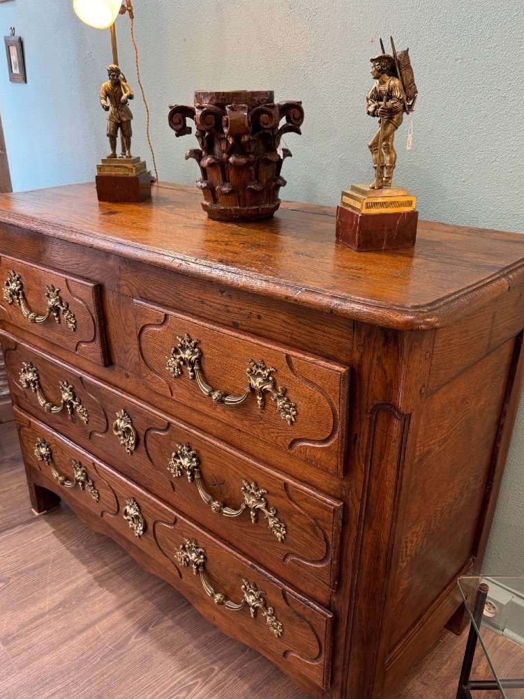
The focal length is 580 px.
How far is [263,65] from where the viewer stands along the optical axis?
4.70 ft

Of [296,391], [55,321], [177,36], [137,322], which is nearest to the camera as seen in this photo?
[296,391]

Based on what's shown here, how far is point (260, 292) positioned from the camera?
0.81 meters

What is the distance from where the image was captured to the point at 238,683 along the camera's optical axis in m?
1.30

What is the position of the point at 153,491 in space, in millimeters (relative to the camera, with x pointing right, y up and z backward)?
(-237, -309, -1255)

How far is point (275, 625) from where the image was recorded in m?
1.06

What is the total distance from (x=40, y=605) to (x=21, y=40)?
1987 mm

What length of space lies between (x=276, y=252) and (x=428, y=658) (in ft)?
3.40

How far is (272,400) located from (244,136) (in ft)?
1.60

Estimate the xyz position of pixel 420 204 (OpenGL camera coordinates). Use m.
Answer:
(0.34, 0.31, -1.25)

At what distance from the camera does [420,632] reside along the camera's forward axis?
44.5 inches

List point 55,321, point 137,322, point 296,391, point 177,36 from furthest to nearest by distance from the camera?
point 177,36 → point 55,321 → point 137,322 → point 296,391

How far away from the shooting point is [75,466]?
4.85ft

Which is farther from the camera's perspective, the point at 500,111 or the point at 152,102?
the point at 152,102

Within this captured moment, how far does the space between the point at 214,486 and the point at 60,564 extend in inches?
32.1

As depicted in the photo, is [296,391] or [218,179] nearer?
[296,391]

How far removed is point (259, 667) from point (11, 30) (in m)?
2.35

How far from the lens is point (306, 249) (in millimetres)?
953

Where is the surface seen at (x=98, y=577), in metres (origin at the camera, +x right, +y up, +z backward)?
(-0.45, -0.63, -1.58)

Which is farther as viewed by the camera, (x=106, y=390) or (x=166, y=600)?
(x=166, y=600)

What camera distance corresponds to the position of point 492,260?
2.93 feet

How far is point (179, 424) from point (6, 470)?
127 cm

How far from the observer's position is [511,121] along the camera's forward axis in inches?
42.4
